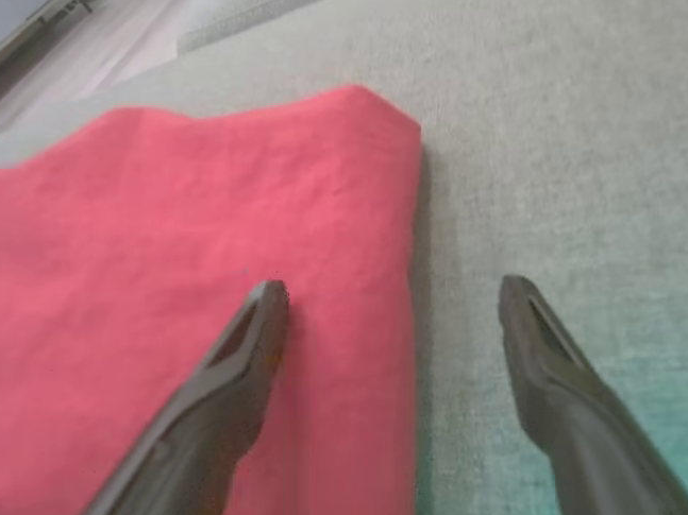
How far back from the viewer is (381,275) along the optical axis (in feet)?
0.362

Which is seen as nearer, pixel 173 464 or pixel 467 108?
pixel 173 464

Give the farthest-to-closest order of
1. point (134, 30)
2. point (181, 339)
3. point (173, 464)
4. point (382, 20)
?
point (134, 30)
point (382, 20)
point (181, 339)
point (173, 464)

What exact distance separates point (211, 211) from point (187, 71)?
24.0cm

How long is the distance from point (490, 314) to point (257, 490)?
60 millimetres

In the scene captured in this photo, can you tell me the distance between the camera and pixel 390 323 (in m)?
0.105

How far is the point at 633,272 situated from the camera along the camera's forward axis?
107 mm

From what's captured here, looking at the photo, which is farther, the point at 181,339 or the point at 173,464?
the point at 181,339

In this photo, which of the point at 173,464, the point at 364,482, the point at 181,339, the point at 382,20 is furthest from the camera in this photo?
the point at 382,20

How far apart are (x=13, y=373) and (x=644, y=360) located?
134 millimetres

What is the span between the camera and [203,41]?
0.565 meters

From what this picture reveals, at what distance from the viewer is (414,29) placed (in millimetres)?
224

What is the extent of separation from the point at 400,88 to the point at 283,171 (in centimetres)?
8.4

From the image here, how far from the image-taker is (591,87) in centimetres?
14.6

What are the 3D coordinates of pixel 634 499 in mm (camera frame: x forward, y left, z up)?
(61, -36, -30)

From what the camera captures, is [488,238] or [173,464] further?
[488,238]

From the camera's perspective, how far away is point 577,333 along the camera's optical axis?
10.4 centimetres

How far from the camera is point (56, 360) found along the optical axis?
11.8 centimetres

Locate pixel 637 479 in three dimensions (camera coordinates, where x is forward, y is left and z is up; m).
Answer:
(0.063, -0.037, -0.028)

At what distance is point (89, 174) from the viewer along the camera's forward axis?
0.142m

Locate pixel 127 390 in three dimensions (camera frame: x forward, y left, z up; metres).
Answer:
(0.109, 0.043, -0.027)

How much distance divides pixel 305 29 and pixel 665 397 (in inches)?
10.42
